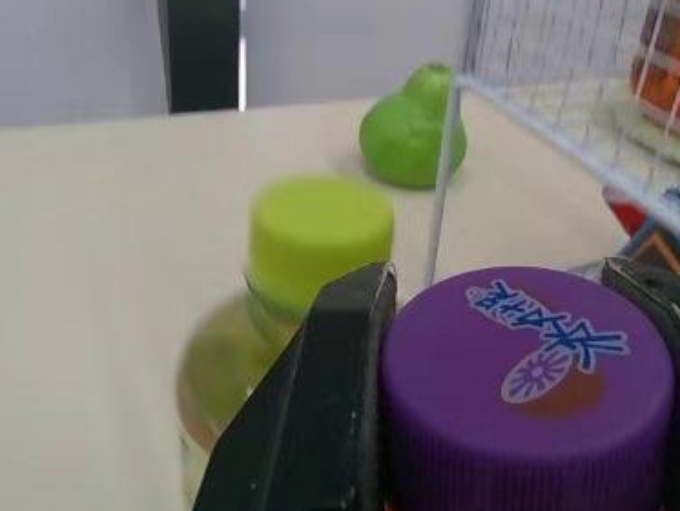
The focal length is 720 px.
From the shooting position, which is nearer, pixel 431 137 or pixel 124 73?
pixel 431 137

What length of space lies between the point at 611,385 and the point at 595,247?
15.90 inches

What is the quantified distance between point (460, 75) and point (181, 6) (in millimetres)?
499

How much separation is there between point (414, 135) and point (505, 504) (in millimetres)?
439

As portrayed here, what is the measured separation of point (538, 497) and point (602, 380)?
13 mm

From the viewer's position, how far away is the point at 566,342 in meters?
0.074

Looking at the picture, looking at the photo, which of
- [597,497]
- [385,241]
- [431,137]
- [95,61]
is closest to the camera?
[597,497]

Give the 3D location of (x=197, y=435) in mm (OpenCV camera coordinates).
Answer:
(-32, 41, 173)

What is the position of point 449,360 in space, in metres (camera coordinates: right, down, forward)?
(0.011, 0.011, 0.074)

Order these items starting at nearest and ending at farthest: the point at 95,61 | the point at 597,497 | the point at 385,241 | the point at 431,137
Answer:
the point at 597,497 < the point at 385,241 < the point at 431,137 < the point at 95,61

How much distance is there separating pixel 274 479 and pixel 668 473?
39mm

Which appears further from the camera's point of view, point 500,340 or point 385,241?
point 385,241

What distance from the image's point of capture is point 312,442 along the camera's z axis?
6.3 cm

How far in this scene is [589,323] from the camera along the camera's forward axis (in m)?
0.076

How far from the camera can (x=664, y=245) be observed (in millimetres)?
239

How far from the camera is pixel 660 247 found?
24.0 cm

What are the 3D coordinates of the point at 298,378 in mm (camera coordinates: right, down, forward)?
(-4, 12, 71)

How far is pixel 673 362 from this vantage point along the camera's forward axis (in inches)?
2.76

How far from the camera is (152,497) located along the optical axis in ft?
0.959

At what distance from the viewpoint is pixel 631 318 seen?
3.00 inches

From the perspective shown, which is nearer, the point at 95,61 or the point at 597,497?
the point at 597,497

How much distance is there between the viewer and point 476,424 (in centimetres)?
6.6

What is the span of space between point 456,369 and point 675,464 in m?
0.023
